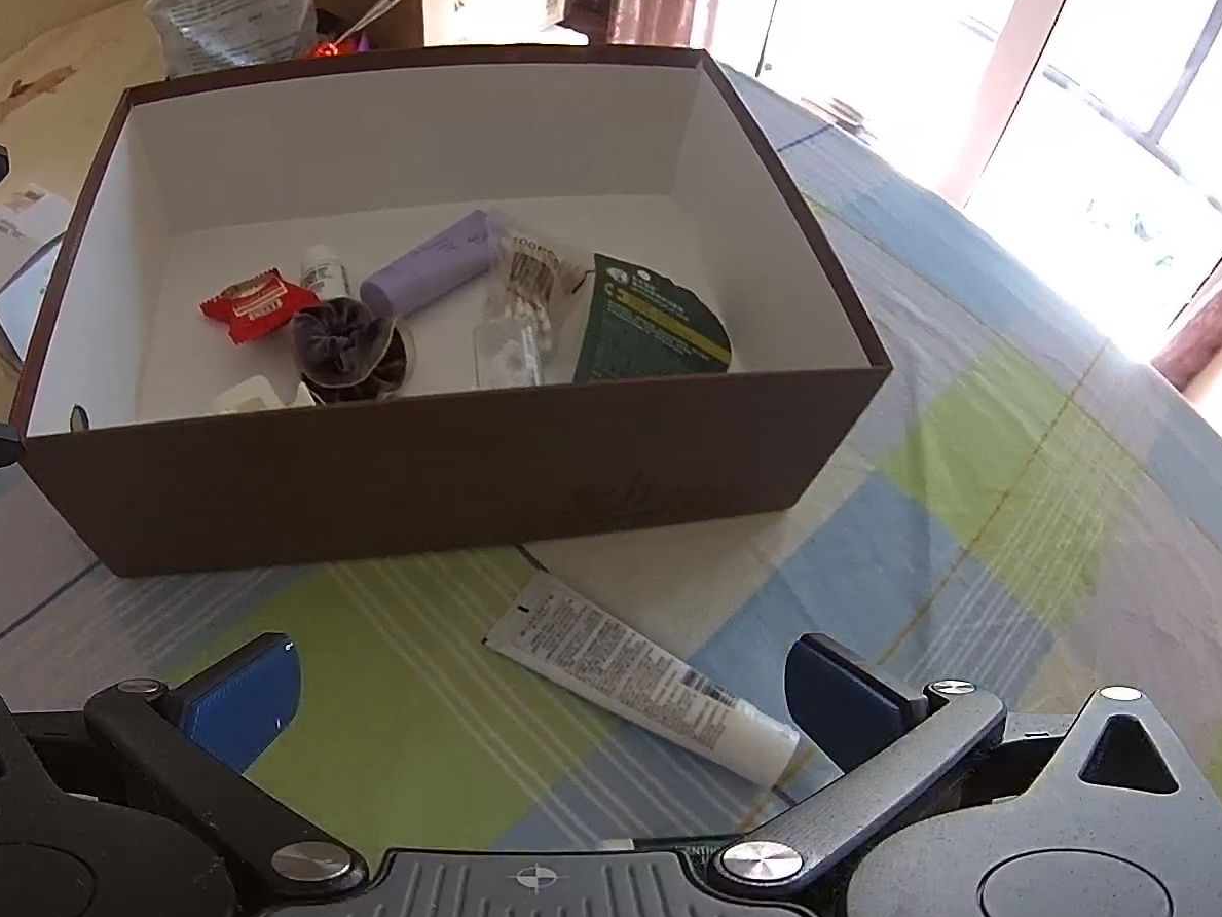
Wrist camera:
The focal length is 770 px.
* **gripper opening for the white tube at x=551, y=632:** 34 millimeters.
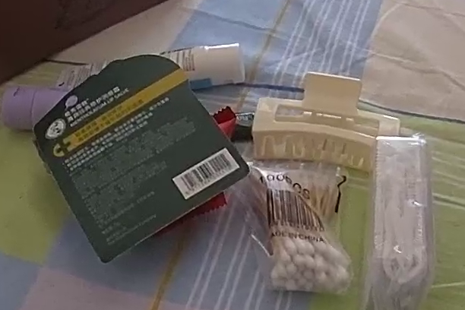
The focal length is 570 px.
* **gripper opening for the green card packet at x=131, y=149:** 89 millimeters.
